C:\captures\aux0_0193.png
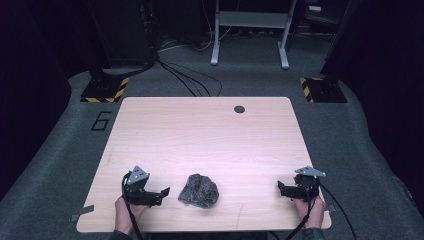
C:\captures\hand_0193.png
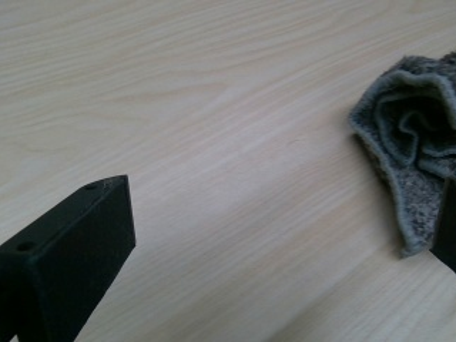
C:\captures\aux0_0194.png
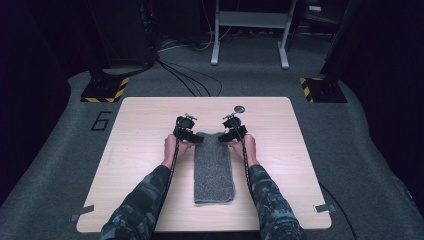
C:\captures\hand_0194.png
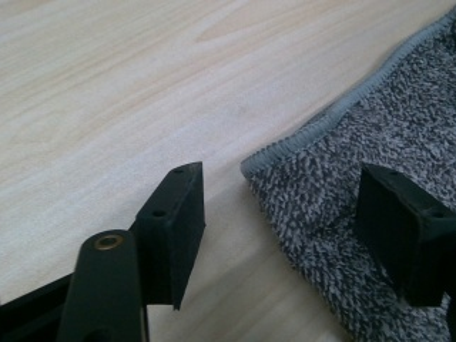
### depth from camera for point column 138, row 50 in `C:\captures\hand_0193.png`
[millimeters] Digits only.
215

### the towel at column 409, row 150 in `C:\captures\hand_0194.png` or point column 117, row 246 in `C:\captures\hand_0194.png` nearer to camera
point column 117, row 246 in `C:\captures\hand_0194.png`

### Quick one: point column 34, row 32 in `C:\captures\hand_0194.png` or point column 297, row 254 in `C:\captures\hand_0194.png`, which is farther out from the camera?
point column 34, row 32 in `C:\captures\hand_0194.png`

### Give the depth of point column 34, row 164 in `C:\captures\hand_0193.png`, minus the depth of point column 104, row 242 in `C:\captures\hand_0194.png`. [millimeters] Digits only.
93

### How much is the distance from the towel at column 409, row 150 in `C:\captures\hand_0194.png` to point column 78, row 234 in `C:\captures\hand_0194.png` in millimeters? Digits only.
120

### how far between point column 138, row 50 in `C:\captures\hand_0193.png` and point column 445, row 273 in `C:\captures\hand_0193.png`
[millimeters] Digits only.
224

